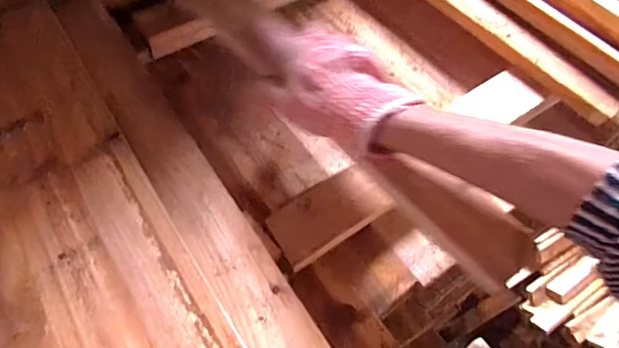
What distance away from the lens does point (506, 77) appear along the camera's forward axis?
18.75 inches

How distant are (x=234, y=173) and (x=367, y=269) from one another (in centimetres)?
16.6

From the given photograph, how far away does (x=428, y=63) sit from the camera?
0.535 meters

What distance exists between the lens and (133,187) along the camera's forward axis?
371 millimetres

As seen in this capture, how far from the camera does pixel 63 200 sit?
36.8cm

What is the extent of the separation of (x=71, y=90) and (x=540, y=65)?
48.6cm

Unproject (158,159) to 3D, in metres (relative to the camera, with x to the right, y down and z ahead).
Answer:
(-0.136, -0.014, 0.400)

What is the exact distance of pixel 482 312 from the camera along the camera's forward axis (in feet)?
4.966

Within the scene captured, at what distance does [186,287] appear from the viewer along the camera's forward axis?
330 mm

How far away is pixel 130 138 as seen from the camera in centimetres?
40.3

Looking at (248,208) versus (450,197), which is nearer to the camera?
(450,197)

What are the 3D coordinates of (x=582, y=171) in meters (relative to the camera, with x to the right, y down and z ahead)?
(0.160, -0.002, 0.258)

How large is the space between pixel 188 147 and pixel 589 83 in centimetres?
41.5

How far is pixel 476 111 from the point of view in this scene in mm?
454

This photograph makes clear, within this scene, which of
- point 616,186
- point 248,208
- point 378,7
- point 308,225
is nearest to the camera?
point 616,186

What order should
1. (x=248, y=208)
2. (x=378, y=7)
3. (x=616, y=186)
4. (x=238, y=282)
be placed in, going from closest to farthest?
1. (x=616, y=186)
2. (x=238, y=282)
3. (x=248, y=208)
4. (x=378, y=7)

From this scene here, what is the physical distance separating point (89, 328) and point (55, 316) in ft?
0.090

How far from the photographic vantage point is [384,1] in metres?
0.595

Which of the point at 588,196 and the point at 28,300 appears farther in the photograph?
the point at 28,300

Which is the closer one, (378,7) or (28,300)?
(28,300)

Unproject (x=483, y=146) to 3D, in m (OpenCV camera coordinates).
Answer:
(0.114, -0.019, 0.286)

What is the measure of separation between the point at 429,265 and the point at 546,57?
0.267m
